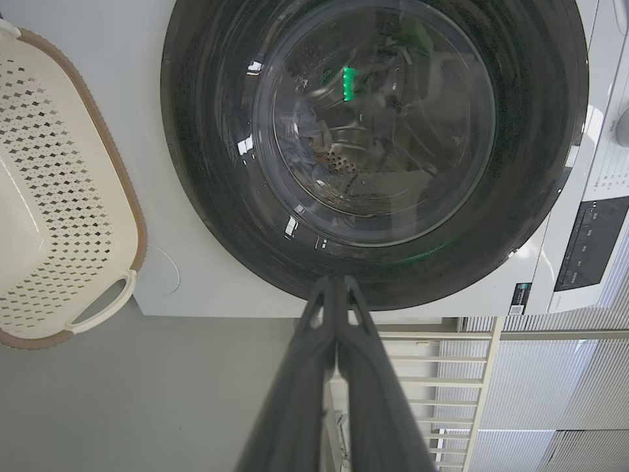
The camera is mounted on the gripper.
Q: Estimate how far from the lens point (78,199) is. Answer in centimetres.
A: Looks like 44.4cm.
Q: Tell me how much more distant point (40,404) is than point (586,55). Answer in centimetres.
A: My estimate is 18.1cm.
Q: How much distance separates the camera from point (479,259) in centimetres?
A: Roughly 38.5cm from the viewpoint.
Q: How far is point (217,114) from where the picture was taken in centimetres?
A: The camera is 37.2cm from point (217,114).
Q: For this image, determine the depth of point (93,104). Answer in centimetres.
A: Point (93,104) sits about 38.6cm away.
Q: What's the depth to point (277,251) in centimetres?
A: Roughly 43.6cm from the viewpoint.
